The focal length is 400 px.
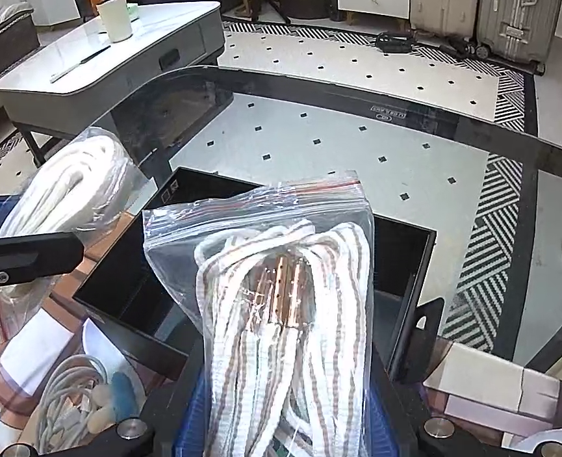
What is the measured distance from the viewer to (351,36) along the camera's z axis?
5.414 ft

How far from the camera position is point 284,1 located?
185.3 cm

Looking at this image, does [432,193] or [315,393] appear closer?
[315,393]

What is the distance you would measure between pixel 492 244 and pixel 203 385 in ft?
2.880

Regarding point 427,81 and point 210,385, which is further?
point 427,81

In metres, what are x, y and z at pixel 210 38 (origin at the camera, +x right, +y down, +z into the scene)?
(-0.212, -0.579, 1.105)

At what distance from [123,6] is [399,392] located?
115.2 centimetres

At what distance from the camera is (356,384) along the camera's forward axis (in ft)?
0.317

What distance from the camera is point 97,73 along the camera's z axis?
83.7cm

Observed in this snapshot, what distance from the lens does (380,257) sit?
24.5 cm

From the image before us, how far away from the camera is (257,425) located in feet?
0.311

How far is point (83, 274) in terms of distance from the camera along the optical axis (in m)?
0.309

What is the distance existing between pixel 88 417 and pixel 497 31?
1.808 metres

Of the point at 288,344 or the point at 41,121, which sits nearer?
the point at 288,344

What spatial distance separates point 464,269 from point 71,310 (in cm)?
75.3

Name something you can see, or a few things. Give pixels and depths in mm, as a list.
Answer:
- printed mat [4,376]: 246 mm
- side table [134,46]: 922 mm

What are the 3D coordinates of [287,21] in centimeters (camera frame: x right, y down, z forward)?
(3.1, -106.5, 185.8)

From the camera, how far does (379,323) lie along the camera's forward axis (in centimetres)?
25.5
